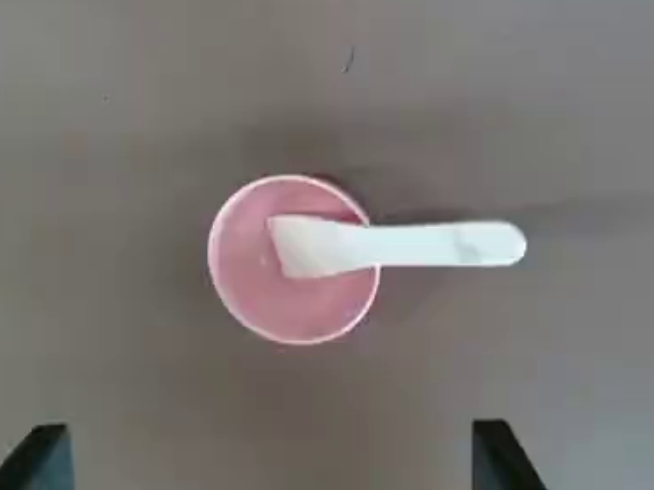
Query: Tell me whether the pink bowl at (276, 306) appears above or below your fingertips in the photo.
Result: above
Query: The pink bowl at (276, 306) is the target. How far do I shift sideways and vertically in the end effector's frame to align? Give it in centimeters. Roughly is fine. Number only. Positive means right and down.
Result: (-2, 7)
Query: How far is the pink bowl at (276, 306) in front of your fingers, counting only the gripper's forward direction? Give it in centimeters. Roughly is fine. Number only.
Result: 33
